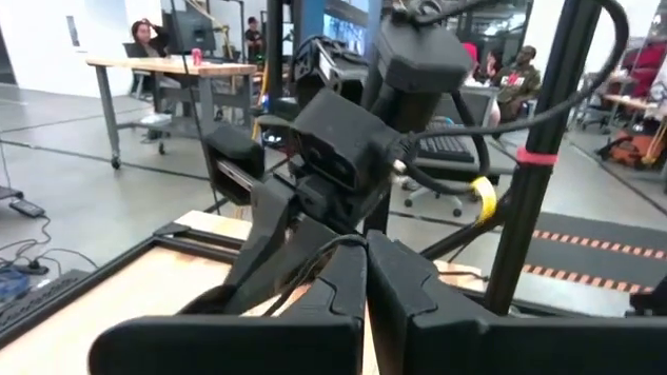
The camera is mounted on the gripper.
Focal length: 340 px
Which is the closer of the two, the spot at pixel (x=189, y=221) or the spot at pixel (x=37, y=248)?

the spot at pixel (x=189, y=221)

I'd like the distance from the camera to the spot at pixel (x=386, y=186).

0.23 metres

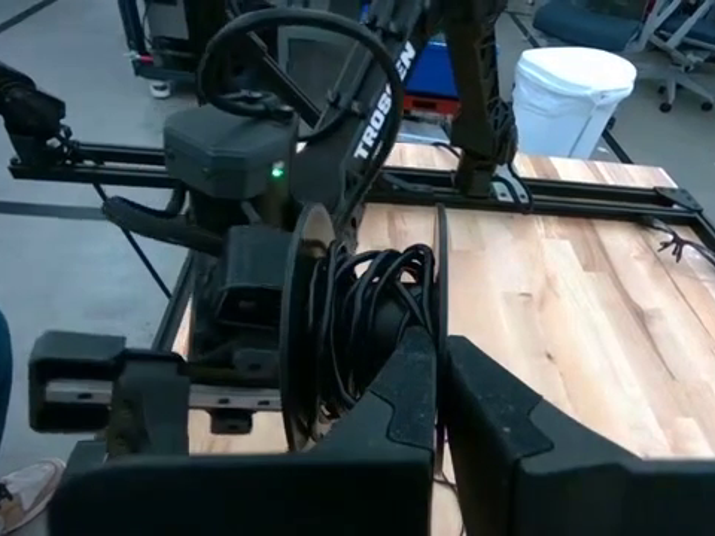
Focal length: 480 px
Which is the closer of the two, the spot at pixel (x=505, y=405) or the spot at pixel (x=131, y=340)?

the spot at pixel (x=505, y=405)

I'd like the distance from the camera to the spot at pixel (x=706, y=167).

2.53 metres

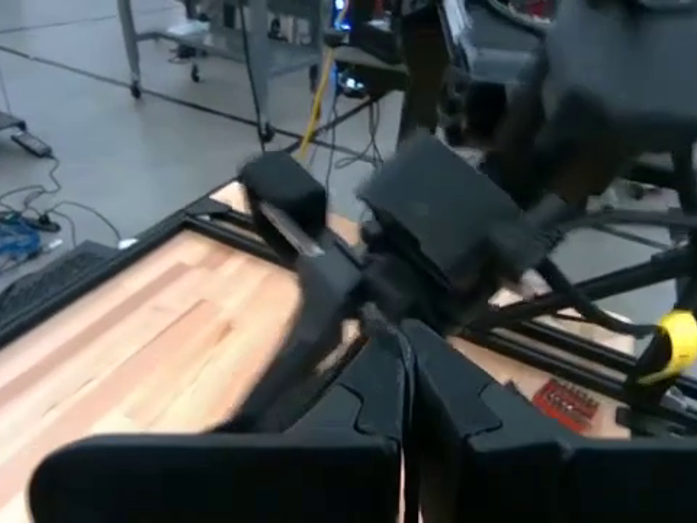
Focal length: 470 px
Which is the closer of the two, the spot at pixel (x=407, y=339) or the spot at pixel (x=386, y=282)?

the spot at pixel (x=407, y=339)

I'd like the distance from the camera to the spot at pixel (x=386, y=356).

0.08 metres

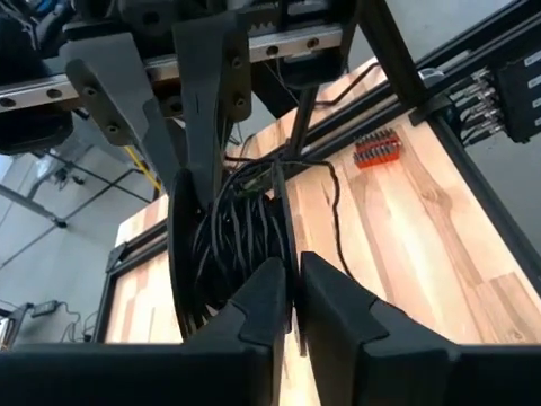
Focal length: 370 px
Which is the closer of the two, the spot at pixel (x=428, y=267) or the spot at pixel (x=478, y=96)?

the spot at pixel (x=428, y=267)

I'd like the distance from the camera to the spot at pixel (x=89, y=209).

3.26 metres

